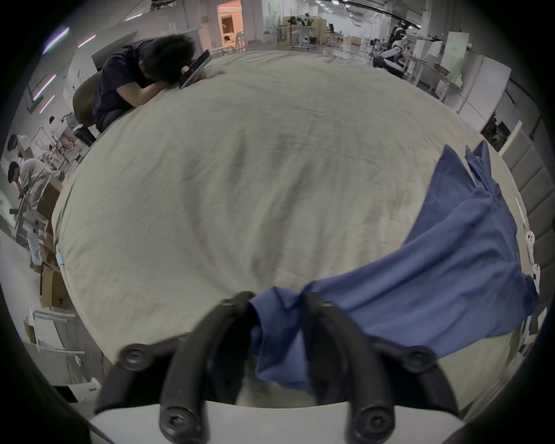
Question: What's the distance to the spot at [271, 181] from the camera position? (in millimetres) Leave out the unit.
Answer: 145

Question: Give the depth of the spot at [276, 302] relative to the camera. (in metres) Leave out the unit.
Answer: 0.101

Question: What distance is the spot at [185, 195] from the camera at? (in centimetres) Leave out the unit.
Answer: 14.3

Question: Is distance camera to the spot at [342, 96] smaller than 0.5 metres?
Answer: yes

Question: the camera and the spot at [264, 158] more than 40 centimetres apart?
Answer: no

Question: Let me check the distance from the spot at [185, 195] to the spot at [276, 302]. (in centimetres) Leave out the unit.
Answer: 12.6

